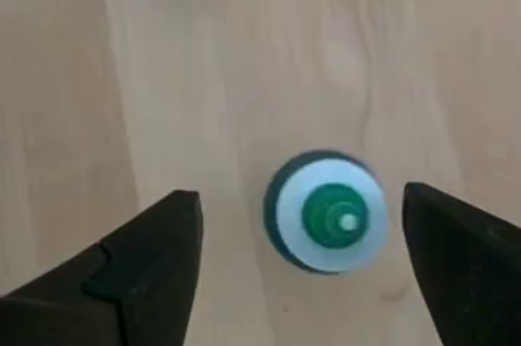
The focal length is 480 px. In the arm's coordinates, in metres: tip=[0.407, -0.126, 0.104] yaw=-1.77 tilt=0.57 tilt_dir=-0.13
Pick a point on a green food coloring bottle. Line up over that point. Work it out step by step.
Green food coloring bottle: at (329, 215)
Going straight down, the gripper lands at: (305, 200)
Error right in the picture ≈ 0.005 m
Error up in the picture ≈ -0.003 m
Picture right, in the arm's axes = (cos(yaw), sin(yaw)) = (cos(-1.77), sin(-1.77)) = (-0.198, -0.980)
Picture up, in the arm's axes = (-sin(yaw), cos(yaw)) = (0.980, -0.198)
Move = error right × picture right + error up × picture up = 0.005 × (-0.198, -0.980) + (-0.003) × (0.980, -0.198) = (-0.004, -0.004) m
New position = tip + move = (0.407, -0.126) + (-0.004, -0.004) = (0.403, -0.130) m
Distance to move = √((-0.004)² + (-0.004)²) = 0.006 m
Already lined up (within 0.02 m)? 0.006 < 0.02, so yes
